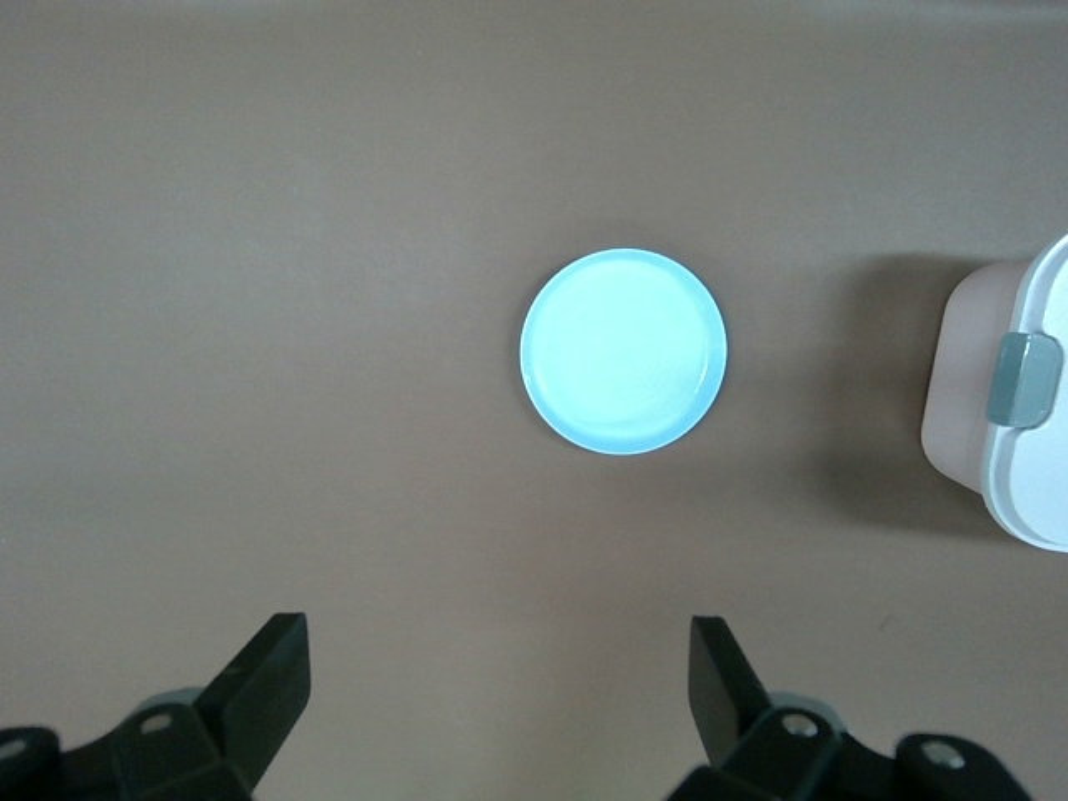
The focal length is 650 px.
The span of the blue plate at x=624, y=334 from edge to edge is 19 centimeters.
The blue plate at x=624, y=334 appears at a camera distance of 59 centimeters.
